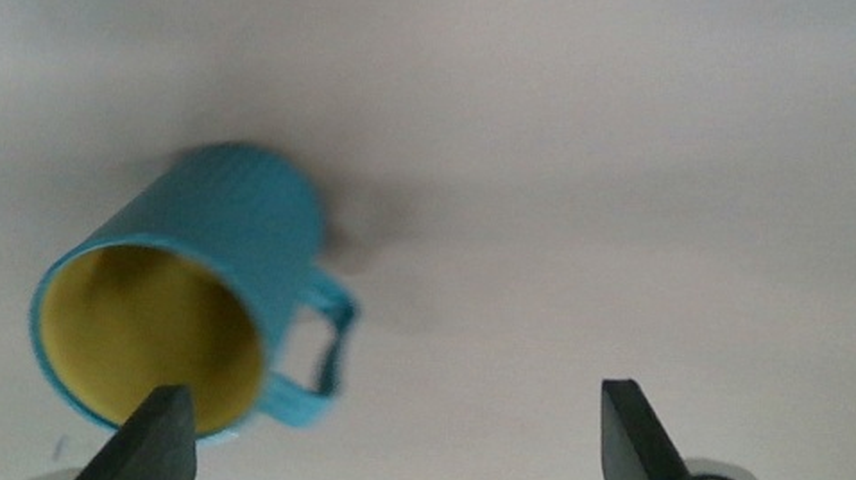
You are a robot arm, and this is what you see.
Q: A horizontal line sweeps down the photo from the top edge. Which of the handle at (291,403) or the cup at (183,291) does it touch first?
A: the cup
Q: Rotating the image by a full turn, which half holds the cup at (183,291), right or left?
A: left
